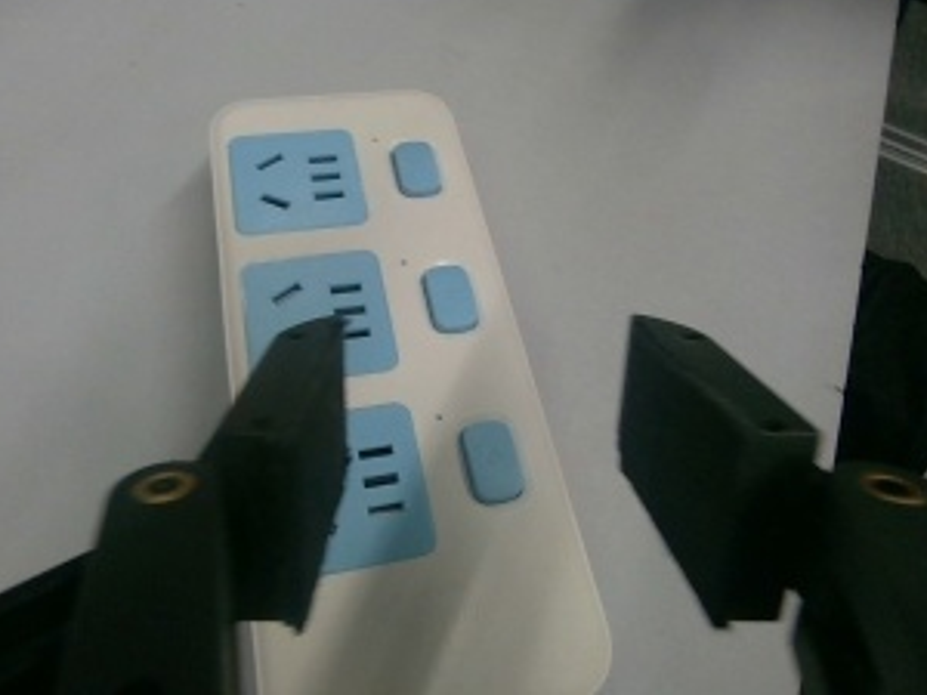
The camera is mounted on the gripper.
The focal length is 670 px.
How wide is the socket @ (298, 180) where the fingers would close on it? 33 mm
How much distance separates the camera from the socket @ (298, 180)? 180 mm
